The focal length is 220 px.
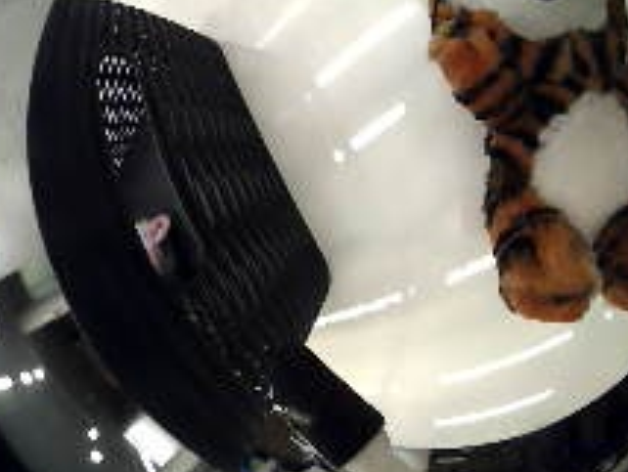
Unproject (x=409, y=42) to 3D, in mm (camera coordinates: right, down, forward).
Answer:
(50, -101, 83)

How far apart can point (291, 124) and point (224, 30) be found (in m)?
0.108

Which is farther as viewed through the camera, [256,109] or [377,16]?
[256,109]

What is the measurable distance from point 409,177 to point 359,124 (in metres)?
0.042

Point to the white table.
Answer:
(350,30)

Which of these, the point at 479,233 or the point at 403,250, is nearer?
the point at 479,233

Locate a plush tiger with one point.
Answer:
(553,115)

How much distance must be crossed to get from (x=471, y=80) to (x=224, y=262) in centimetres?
11.5

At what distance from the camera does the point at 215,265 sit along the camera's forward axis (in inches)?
3.45

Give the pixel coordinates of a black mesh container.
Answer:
(165, 218)

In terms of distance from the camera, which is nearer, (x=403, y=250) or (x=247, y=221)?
(x=247, y=221)

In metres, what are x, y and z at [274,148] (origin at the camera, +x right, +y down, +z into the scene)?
(-0.029, -0.061, 0.147)

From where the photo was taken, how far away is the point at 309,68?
0.370 feet

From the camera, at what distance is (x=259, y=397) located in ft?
0.266

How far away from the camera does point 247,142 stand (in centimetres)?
12.9

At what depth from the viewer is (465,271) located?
0.122 metres

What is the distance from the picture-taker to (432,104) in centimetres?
9.3

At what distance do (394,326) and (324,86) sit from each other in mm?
179

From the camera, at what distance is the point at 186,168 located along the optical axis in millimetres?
86

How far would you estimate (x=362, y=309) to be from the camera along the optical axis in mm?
170
